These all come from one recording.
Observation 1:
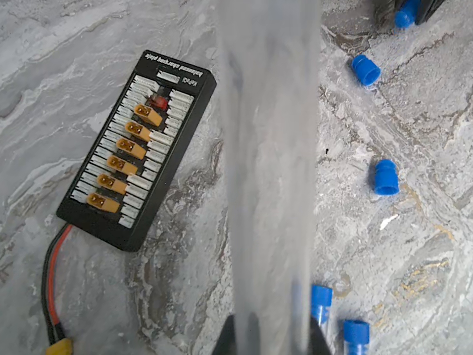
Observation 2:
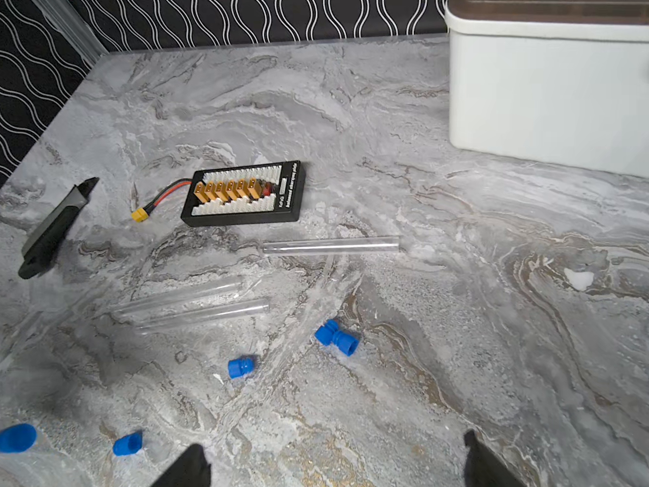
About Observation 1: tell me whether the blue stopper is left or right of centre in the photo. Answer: right
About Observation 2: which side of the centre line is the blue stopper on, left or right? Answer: left
